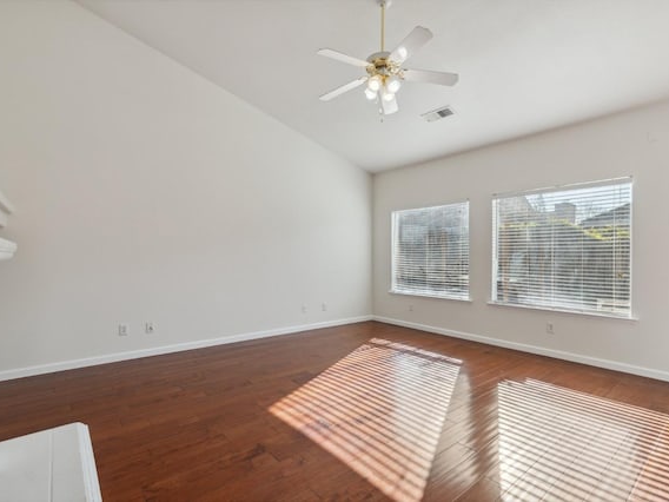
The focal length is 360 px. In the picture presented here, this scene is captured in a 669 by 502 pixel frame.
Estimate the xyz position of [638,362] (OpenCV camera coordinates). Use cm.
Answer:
(317, 116, 358)

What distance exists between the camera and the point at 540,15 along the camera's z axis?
9.13 ft

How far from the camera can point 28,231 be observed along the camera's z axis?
380 centimetres

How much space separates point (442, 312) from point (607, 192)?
2682 millimetres

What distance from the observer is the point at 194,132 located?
15.7 ft

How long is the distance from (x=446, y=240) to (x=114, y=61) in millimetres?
4972

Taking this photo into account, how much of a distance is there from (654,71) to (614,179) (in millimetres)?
1087

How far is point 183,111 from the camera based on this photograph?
4.69m

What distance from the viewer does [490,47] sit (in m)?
3.21

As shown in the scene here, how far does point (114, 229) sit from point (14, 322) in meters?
1.30

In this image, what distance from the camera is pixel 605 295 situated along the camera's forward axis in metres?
3.83

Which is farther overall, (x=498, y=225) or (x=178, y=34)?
(x=498, y=225)

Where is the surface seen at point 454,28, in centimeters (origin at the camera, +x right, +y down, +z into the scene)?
(106, -196, 310)

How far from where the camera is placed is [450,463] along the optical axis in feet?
7.02

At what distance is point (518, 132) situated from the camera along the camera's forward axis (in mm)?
4415

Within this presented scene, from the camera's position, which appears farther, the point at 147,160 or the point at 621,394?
the point at 147,160

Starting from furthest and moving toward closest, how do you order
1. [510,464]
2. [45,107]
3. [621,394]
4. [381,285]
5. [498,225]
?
[381,285] > [498,225] > [45,107] > [621,394] > [510,464]

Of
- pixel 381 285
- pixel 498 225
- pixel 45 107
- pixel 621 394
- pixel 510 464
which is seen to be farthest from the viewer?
pixel 381 285

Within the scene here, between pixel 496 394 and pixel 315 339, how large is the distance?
2662 mm

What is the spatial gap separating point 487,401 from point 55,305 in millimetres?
4431

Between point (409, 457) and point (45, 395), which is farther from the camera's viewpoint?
point (45, 395)

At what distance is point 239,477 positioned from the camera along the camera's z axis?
2.05 meters

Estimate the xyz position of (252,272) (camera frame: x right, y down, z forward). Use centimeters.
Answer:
(-119, 32, 524)
